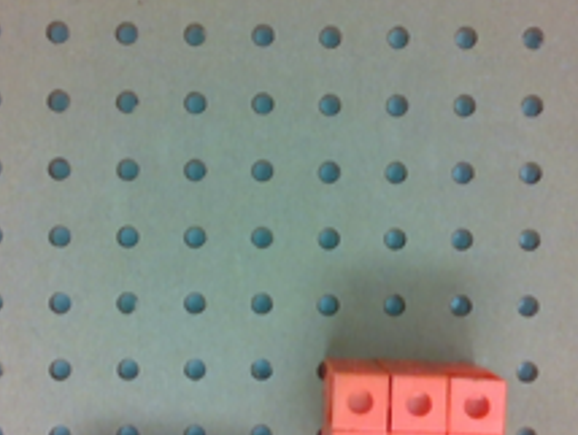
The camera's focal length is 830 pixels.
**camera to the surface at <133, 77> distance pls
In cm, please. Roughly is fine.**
31

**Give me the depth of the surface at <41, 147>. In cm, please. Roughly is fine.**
30

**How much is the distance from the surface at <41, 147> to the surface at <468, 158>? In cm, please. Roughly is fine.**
16

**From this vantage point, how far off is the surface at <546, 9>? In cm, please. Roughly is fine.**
31

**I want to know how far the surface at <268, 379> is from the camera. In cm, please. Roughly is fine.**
31

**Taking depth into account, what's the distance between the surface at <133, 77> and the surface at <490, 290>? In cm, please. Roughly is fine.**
15

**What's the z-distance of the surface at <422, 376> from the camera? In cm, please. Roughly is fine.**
27

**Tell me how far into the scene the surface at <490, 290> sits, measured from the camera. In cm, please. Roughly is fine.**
31

